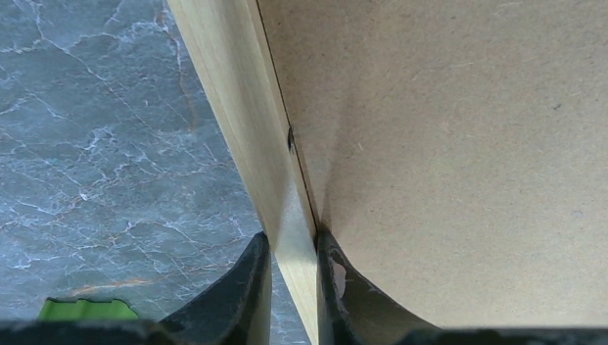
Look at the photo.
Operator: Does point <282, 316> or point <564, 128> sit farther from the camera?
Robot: Point <282, 316> is further.
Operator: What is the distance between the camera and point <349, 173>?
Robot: Maybe 13.4 centimeters.
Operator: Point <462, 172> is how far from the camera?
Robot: Estimated at 13.0 centimeters.
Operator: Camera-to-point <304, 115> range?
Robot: About 11.7 centimeters from the camera.
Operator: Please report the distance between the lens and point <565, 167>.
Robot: I'd say 12.5 centimeters.
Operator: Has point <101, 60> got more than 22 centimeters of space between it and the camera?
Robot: No
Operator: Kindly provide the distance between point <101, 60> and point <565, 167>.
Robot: 13.3 centimeters or so.
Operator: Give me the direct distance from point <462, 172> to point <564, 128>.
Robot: Somewhere around 2.9 centimeters.
